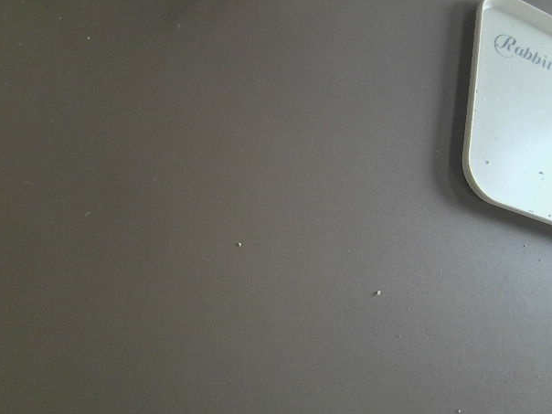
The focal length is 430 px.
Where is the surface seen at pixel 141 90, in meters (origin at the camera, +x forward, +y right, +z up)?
(0.296, -0.094, 0.082)

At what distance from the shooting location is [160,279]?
275 millimetres

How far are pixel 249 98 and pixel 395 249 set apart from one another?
162 millimetres

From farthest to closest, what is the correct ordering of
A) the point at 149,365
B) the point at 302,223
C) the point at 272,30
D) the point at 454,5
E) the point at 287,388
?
1. the point at 454,5
2. the point at 272,30
3. the point at 302,223
4. the point at 287,388
5. the point at 149,365

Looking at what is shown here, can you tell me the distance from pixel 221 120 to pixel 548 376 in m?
0.340

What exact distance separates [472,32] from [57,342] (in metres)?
0.433

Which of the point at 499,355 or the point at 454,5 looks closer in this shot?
the point at 499,355

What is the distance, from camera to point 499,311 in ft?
1.153

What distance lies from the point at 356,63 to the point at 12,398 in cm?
33.7

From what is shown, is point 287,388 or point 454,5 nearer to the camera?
point 287,388

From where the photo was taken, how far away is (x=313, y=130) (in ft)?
1.089

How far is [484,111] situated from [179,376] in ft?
1.116

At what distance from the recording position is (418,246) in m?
0.340

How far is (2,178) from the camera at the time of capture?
0.258m

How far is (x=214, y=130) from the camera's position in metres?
0.307

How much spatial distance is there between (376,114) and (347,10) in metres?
0.097

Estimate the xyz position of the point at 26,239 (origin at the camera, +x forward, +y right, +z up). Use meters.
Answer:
(0.255, -0.150, -0.020)

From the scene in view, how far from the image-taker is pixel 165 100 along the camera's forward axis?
0.984 feet

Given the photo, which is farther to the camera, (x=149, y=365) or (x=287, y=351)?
(x=287, y=351)

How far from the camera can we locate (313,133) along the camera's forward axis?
331 mm

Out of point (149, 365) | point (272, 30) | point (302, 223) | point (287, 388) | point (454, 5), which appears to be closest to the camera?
point (149, 365)

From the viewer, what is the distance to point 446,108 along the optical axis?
0.378 meters

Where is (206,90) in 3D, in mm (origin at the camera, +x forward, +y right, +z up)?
(311, -51, 85)
